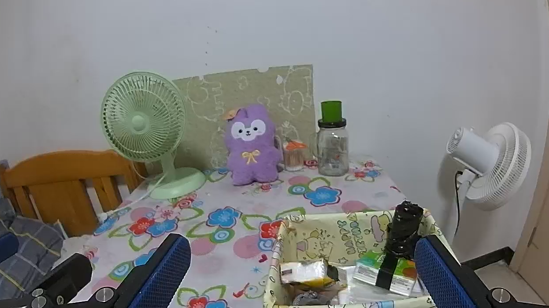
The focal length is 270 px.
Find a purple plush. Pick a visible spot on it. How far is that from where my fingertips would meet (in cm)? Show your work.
Where the fingertips would meet: at (304, 233), depth ≈ 12.9 cm
Purple plush: at (254, 156), depth ≈ 66.8 cm
Forward = object depth − fingertip depth = 66.8 − 12.9 = 53.9 cm
Right of the fingertips ≈ -12.0 cm
Down from the fingertips ≈ -4.2 cm
Distance = √(forward² + right² + down²) = √(53.9² + (-12.0)² + (-4.2)²) = 55.4 cm
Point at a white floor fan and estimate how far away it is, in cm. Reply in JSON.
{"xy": [496, 158], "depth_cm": 65.8}
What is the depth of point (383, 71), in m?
0.754
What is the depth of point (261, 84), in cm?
74.3
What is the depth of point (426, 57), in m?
0.746
